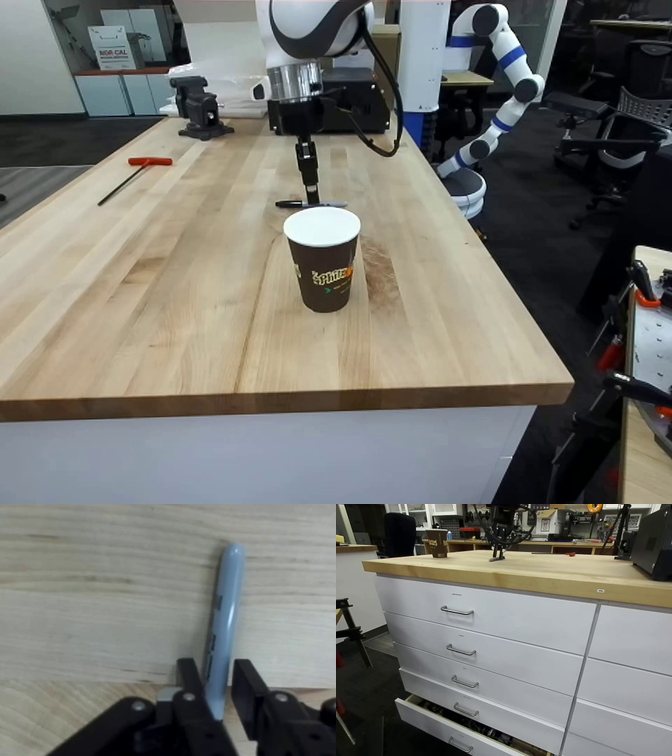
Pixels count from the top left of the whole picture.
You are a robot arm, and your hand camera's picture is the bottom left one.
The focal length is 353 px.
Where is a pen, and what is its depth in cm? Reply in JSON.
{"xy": [229, 584], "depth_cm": 16.2}
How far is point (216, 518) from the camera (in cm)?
16.1
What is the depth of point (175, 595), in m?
0.17
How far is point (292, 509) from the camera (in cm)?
16.6
